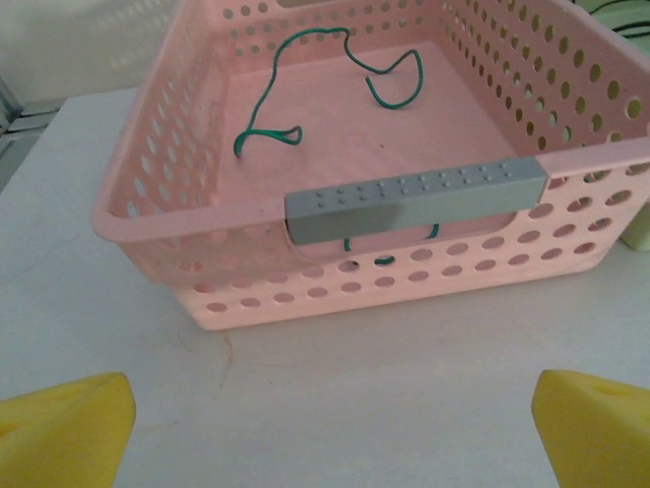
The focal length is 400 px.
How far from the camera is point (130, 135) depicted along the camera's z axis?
0.530ft

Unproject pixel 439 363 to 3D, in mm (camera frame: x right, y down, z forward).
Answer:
(48, 51, 169)

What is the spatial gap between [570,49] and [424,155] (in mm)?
93

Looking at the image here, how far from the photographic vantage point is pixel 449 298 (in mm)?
189

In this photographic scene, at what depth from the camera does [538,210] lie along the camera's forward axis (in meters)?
0.145

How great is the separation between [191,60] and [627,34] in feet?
1.169

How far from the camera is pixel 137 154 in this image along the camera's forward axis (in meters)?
0.162

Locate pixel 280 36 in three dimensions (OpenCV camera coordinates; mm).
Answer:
(-39, -181, 346)

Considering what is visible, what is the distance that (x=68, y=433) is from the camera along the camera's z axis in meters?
0.073

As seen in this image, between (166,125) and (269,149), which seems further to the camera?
(269,149)

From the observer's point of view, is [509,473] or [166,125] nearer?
[509,473]

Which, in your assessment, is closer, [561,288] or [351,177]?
[561,288]

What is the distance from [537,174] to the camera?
0.389ft

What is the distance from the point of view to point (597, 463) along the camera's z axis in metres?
0.073

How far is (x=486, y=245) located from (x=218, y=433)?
130 mm

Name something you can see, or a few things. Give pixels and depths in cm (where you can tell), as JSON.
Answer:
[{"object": "green cable", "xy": [265, 134]}, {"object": "pink basket", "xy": [152, 219], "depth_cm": 12.6}]

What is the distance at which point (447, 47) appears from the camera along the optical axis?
329 millimetres

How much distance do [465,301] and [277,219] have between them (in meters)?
0.109
